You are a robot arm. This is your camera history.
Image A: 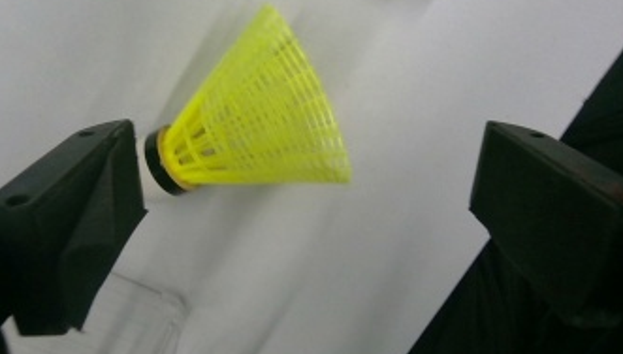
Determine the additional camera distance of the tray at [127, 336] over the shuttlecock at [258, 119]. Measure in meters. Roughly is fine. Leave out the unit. 0.05
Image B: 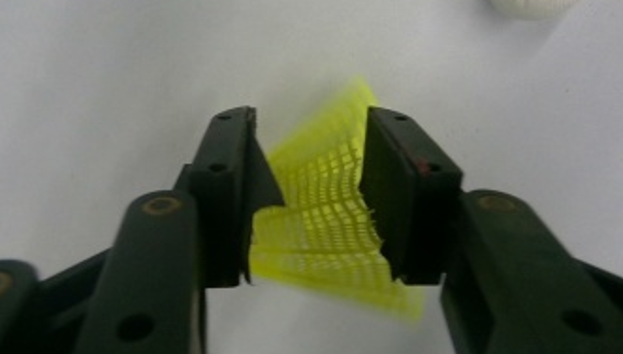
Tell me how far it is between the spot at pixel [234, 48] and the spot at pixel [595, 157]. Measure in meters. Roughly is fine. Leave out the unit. 0.13
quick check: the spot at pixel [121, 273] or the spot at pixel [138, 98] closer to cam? spot at pixel [121, 273]
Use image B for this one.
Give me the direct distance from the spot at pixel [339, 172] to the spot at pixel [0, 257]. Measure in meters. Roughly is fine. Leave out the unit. 0.13
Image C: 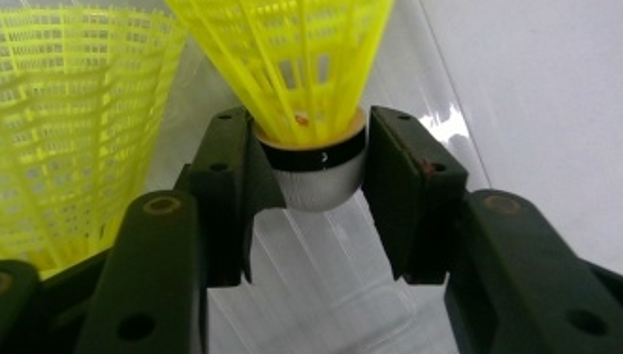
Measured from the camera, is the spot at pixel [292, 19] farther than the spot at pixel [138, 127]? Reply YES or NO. NO
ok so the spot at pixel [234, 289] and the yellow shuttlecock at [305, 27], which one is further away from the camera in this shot spot at pixel [234, 289]
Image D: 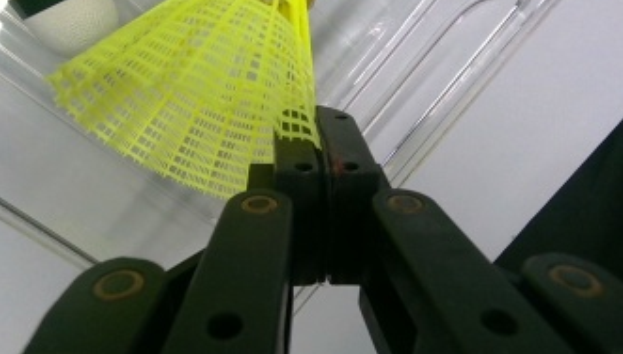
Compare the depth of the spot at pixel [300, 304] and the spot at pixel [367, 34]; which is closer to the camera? spot at pixel [367, 34]
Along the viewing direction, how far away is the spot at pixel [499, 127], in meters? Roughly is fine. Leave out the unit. 0.19
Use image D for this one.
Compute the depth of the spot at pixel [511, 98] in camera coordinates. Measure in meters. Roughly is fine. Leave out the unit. 0.19
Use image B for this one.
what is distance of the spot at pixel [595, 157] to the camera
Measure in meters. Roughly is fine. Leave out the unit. 0.15
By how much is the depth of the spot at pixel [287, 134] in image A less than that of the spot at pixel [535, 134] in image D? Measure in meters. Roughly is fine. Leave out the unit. 0.06
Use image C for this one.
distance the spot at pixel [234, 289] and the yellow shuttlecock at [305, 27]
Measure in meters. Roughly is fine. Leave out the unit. 0.09
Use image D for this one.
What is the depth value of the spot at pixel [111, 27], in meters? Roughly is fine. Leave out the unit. 0.12
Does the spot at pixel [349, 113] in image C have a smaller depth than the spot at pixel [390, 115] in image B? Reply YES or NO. YES
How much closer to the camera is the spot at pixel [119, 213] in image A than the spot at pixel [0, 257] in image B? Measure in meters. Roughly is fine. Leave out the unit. 0.06
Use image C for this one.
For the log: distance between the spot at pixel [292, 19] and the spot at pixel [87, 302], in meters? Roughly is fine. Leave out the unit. 0.06
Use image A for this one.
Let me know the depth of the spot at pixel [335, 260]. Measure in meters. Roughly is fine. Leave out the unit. 0.19
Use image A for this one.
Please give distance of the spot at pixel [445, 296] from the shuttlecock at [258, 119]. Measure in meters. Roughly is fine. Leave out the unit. 0.14
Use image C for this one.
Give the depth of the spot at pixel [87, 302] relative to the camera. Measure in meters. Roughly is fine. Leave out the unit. 0.06
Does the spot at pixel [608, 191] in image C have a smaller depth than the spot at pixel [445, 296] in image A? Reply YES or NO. YES
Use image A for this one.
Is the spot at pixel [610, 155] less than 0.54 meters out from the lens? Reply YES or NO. YES
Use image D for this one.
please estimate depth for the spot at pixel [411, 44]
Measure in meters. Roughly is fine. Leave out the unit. 0.17
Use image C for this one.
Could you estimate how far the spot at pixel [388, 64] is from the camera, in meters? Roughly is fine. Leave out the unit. 0.12
